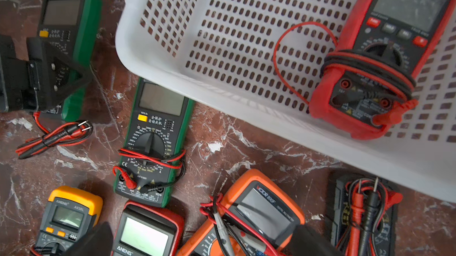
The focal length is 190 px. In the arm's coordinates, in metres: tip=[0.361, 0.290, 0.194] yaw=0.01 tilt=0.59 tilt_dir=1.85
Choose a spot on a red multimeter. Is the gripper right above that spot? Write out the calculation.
Red multimeter: pixel (402, 10)
Spot straight below the gripper: (223, 175)
Offset right in the picture ≈ 0.193 m
Offset up in the picture ≈ 0.175 m
Picture right, in the arm's axes = (cos(yaw), sin(yaw)) = (cos(0.01), sin(0.01)) = (1.000, 0.010)
Picture up, in the arm's axes = (-sin(yaw), cos(yaw)) = (-0.010, 1.000)
Move = offset right × picture right + offset up × picture up = 0.193 × (1.000, 0.010) + 0.175 × (-0.010, 1.000) = (0.191, 0.177) m
Target = tip + move = (0.361, 0.290) + (0.191, 0.177) = (0.552, 0.467) m
Length of the move = √(0.191² + 0.177²) = 0.260 m
Lined up (within 0.02 m)? 0.260 ≥ 0.02, so no
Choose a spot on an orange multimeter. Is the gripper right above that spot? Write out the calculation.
Orange multimeter: pixel (254, 199)
Spot straight below the gripper: (223, 175)
Offset right in the picture ≈ 0.039 m
Offset up in the picture ≈ -0.016 m
Picture right, in the arm's axes = (cos(yaw), sin(yaw)) = (cos(0.01), sin(0.01)) = (1.000, 0.010)
Picture up, in the arm's axes = (-sin(yaw), cos(yaw)) = (-0.010, 1.000)
Move = offset right × picture right + offset up × picture up = 0.039 × (1.000, 0.010) + (-0.016) × (-0.010, 1.000) = (0.039, -0.016) m
Target = tip + move = (0.361, 0.290) + (0.039, -0.016) = (0.400, 0.274) m
Length of the move = √(0.039² + (-0.016)²) = 0.042 m
Lined up (within 0.02 m)? 0.042 ≥ 0.02, so no
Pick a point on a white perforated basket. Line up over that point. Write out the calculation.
White perforated basket: pixel (213, 6)
Spot straight below the gripper: (223, 175)
Offset right in the picture ≈ -0.015 m
Offset up in the picture ≈ 0.234 m
Picture right, in the arm's axes = (cos(yaw), sin(yaw)) = (cos(0.01), sin(0.01)) = (1.000, 0.010)
Picture up, in the arm's axes = (-sin(yaw), cos(yaw)) = (-0.010, 1.000)
Move = offset right × picture right + offset up × picture up = -0.015 × (1.000, 0.010) + 0.234 × (-0.010, 1.000) = (-0.017, 0.234) m
Target = tip + move = (0.361, 0.290) + (-0.017, 0.234) = (0.344, 0.524) m
Length of the move = √((-0.017)² + 0.234²) = 0.235 m
Lined up already (within 0.02 m)? 0.235 ≥ 0.02, so no
